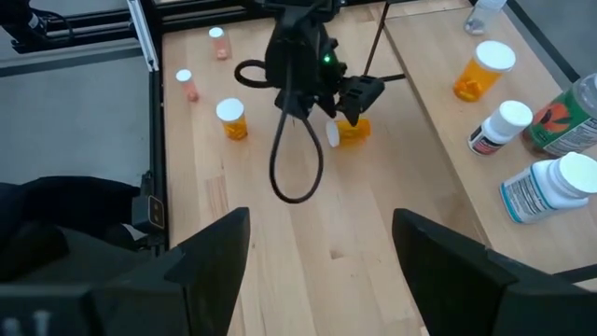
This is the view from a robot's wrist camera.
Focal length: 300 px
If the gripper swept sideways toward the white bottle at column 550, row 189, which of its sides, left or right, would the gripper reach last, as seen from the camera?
Right.

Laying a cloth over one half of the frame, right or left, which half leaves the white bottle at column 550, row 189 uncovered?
Left.

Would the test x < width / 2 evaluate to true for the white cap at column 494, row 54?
No.

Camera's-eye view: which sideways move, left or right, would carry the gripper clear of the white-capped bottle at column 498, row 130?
Left.

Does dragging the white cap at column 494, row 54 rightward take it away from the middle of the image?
Yes.

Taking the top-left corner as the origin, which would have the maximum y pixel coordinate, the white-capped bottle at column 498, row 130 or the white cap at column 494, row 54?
The white-capped bottle.

